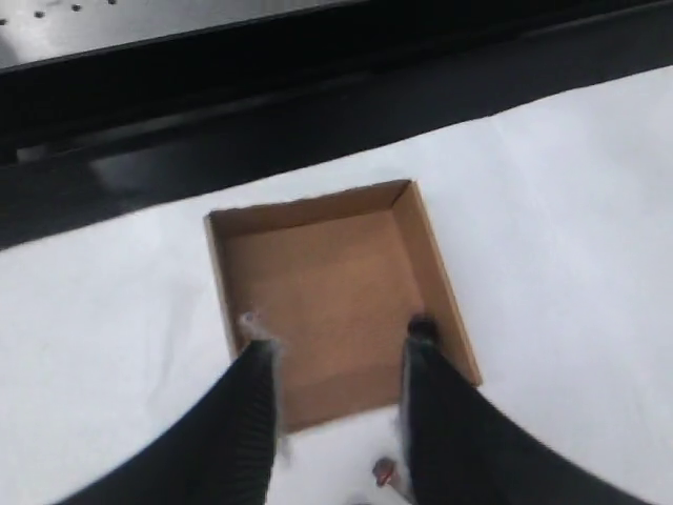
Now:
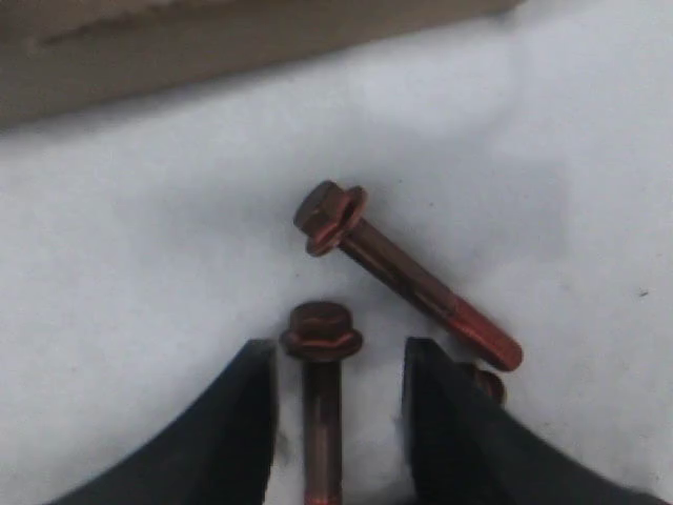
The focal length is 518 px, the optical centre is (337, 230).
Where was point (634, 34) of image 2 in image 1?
[505, 359]
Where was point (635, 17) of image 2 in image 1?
[505, 351]
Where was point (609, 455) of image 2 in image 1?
out of view
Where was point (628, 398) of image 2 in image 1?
out of view
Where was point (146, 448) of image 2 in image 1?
on the gripper
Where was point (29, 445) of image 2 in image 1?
out of view
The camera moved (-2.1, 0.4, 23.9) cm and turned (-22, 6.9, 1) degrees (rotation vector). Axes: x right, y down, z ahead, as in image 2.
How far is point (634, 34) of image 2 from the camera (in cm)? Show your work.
Same point in image 1: (505, 359)
Lens distortion: small
Without the rotation = (505, 359) rotated by (22, -6.9, -1) degrees = (436, 154)
Shift in x = 436 - 634 = -198 px
Pixels from centre = 436 - 337 = 99 px
Depth = (focal length * move right - pixels from centre * move ahead) / shift = (518 * (-2.1) - 99 * 23.9) / (-198) = (-1087.8 - 2366.1) / (-198) = -3453.9 / (-198) = 17.4 cm
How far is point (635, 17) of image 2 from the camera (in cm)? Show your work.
Same point in image 1: (505, 351)
Lens distortion: small
Without the rotation = (505, 351) rotated by (22, -6.9, -1) degrees = (436, 146)
Shift in x = 436 - 635 = -199 px
Pixels from centre = 436 - 337 = 99 px
Depth = (focal length * move right - pixels from centre * move ahead) / shift = (518 * (-2.1) - 99 * 23.9) / (-199) = (-1087.8 - 2366.1) / (-199) = -3453.9 / (-199) = 17.4 cm
